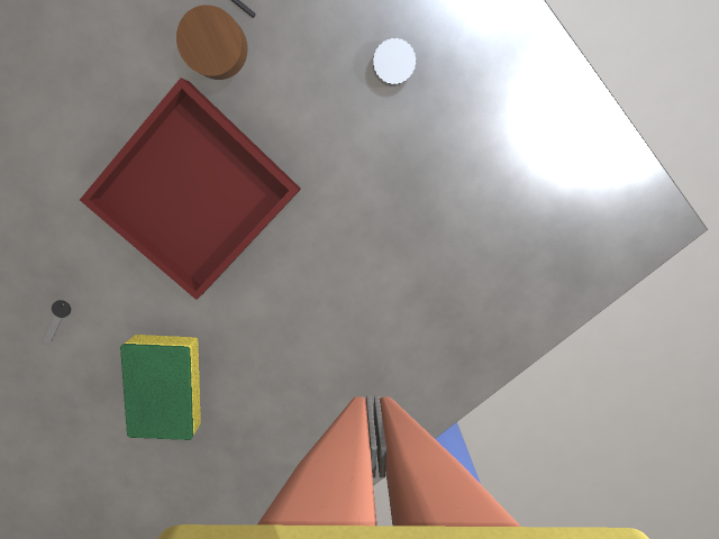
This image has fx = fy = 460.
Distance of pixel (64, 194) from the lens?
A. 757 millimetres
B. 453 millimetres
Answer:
B.
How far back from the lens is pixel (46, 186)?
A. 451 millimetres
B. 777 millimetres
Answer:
A.
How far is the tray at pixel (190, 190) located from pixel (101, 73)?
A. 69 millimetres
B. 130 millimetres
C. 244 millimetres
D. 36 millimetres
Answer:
B.
